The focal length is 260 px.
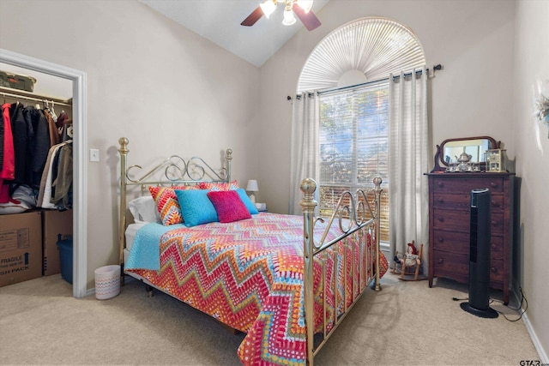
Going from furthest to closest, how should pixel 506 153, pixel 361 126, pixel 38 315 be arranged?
pixel 361 126 > pixel 506 153 > pixel 38 315

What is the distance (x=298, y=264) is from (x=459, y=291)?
6.44 ft

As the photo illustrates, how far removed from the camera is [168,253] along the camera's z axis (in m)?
2.00

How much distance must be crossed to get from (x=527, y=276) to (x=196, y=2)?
157 inches

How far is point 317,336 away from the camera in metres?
1.64

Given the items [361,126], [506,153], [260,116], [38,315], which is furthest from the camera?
[260,116]

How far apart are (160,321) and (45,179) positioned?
1.87 metres

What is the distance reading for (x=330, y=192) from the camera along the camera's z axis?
3617 millimetres

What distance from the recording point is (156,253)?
6.92 feet

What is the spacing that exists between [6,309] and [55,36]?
88.0 inches

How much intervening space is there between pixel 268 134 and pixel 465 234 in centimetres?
285

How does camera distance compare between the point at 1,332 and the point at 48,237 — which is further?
the point at 48,237

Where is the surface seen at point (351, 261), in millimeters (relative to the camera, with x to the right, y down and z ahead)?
(538, 553, 1826)

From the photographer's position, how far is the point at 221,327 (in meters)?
1.83

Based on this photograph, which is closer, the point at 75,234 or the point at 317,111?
the point at 75,234

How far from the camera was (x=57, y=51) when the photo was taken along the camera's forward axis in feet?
7.02

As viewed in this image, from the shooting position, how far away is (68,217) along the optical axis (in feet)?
9.97

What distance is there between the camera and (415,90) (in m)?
2.90

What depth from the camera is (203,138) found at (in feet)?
11.1

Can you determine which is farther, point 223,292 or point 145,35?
point 145,35

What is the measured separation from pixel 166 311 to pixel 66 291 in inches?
45.7

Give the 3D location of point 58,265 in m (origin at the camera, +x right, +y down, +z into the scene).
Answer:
(-2.44, 0.93, 2.95)

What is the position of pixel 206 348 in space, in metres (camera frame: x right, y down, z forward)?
(-0.42, 1.02, 1.61)
